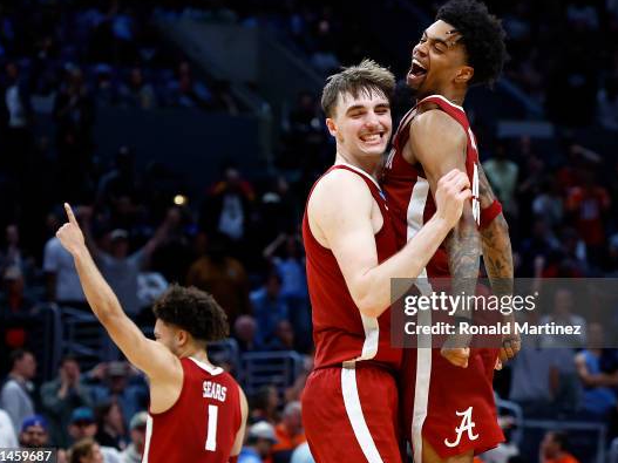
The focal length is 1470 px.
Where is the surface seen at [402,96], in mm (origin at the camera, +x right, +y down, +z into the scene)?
(403, -580, 6328)

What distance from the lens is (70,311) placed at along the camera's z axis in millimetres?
14723

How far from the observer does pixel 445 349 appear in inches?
223

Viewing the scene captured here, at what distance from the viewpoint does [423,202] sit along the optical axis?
5.88 m

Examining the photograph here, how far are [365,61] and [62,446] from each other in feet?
23.7

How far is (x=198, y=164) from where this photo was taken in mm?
20207

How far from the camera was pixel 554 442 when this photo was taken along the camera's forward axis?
1334 centimetres

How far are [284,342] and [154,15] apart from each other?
29.0 feet

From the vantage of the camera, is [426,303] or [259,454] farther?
[259,454]

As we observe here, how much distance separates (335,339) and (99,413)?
6733 millimetres

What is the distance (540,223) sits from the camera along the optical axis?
1797 cm

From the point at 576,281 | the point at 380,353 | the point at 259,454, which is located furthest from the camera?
the point at 576,281

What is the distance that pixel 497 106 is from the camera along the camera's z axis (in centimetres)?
2375

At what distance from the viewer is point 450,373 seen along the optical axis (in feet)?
19.3

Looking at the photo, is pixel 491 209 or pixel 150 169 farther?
pixel 150 169

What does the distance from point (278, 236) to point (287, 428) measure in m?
4.35

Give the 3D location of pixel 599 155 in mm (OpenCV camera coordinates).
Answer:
(4460, -1169, 22530)

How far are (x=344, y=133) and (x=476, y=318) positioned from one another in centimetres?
93

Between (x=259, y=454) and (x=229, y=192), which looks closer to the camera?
(x=259, y=454)

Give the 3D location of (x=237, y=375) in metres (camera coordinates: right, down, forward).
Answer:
(-0.70, 1.42, 14.49)

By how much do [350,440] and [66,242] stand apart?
1650 millimetres

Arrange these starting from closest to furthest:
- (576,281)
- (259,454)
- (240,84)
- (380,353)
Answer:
(380,353)
(259,454)
(576,281)
(240,84)

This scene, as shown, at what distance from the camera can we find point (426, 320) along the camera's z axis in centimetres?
583
